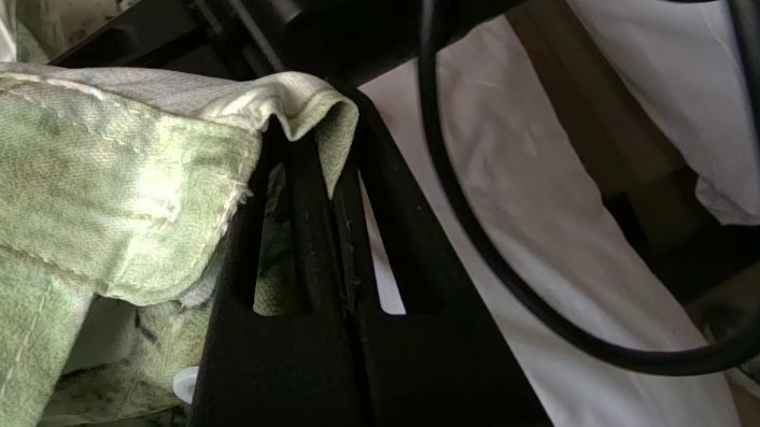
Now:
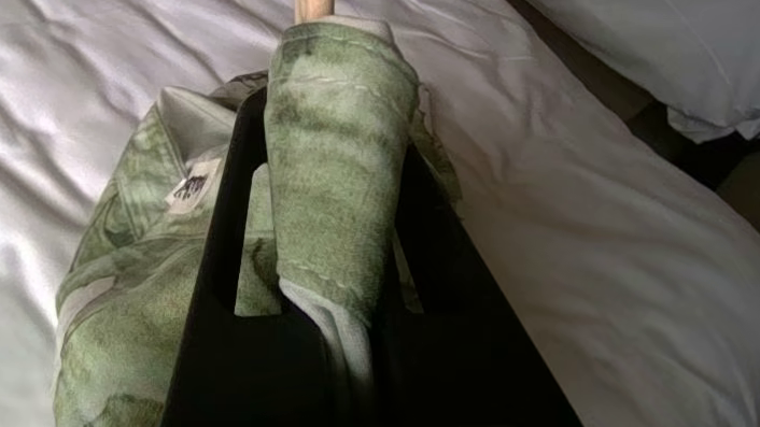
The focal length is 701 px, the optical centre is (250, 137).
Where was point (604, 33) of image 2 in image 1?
[650, 77]
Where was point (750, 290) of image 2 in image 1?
out of view
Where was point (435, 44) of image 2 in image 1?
hidden
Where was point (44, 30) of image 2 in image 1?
out of view
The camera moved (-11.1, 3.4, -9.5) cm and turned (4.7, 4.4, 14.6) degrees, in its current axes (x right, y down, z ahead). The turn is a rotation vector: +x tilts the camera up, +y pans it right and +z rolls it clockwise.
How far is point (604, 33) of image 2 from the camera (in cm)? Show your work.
Match in image 1: (650, 77)
Lens distortion: small
Corrected for the turn = (650, 77) rotated by (-4.7, -4.4, -14.6) degrees = (560, 48)
Parallax in x = 560 - 604 = -44 px
Pixels from centre = 560 - 250 = 310 px
Depth = (focal length × move right - pixels from centre × move ahead) / parallax = (701 × (-11.1) - 310 × (-9.5)) / (-44) = (-7781.1 - (-2945)) / (-44) = -4836.1 / (-44) = 109.9 cm
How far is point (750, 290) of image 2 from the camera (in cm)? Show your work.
Match in image 1: out of view, so can't triangulate
Estimated depth ≈ 51.4 cm
